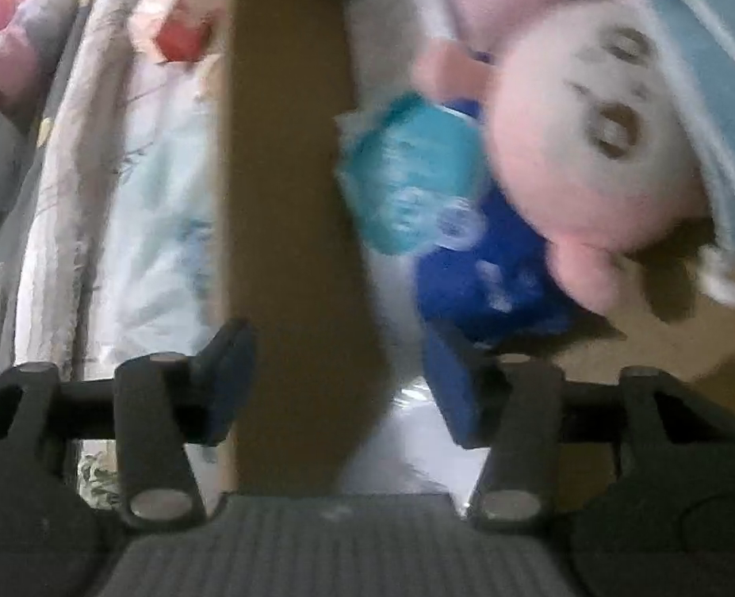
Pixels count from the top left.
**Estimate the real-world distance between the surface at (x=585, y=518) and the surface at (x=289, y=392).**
Estimated: 17 cm.

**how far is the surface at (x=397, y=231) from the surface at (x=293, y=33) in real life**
Around 14 cm.

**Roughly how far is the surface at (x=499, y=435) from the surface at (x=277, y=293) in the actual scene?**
I'd say 17 cm.

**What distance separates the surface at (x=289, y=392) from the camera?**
22 cm, roughly.

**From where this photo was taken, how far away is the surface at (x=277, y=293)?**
The depth is 23 cm.

